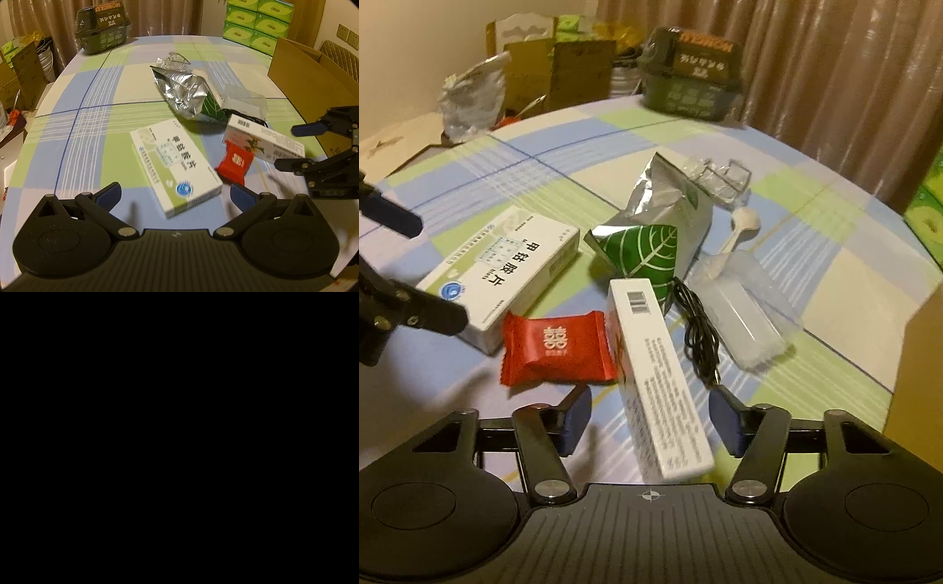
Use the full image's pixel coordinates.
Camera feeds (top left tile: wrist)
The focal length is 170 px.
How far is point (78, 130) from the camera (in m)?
0.254
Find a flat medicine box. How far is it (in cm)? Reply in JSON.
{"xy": [175, 164], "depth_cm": 19.5}
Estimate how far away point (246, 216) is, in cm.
7.1
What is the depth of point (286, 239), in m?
0.048
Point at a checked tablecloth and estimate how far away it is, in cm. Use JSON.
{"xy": [94, 126], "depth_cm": 26.1}
